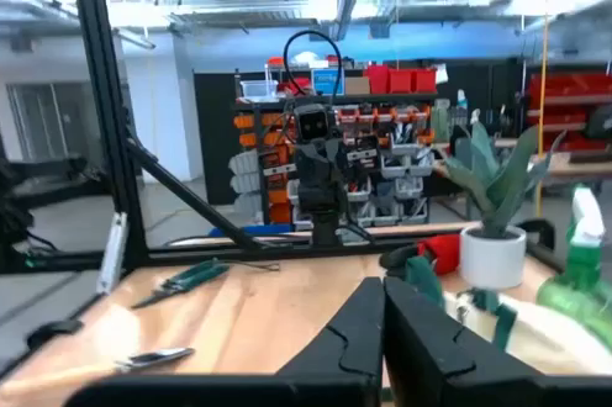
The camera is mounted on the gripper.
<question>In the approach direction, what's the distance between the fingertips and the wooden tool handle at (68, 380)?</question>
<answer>The along-axis distance from the fingertips to the wooden tool handle at (68, 380) works out to 235 millimeters.</answer>
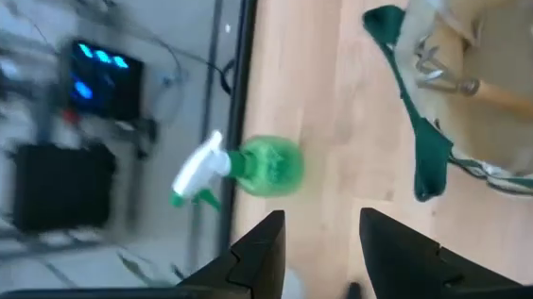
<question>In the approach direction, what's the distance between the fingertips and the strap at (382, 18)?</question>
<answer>The along-axis distance from the fingertips to the strap at (382, 18) works out to 145 millimeters.</answer>
